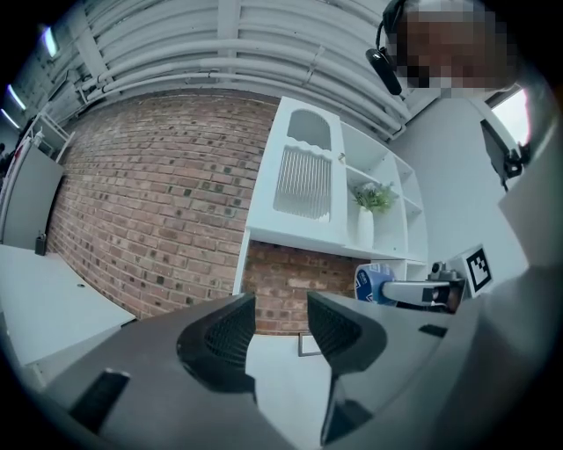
Question: What's the 3D distance the tape at (371, 283) to the surface at (253, 264)?
Answer: About 0.537m.

Question: In terms of depth, which comes first from the camera: the surface at (224, 233) or the tape at (371, 283)?
Answer: The tape at (371, 283) sits closer.

Question: How far would I have to move to get from the surface at (397, 192) to the surface at (321, 272) in a straight line?
Answer: My estimate is 0.604m.

Question: dist the surface at (364, 133) to the surface at (301, 337)?
Answer: About 1.870m, straight-line.

Question: Depth reading at the surface at (321, 272)?
Answer: I'd say 0.701m.

Question: Which is farther out, the surface at (364, 133) or the surface at (253, 264)?
Answer: That would be the surface at (364, 133).

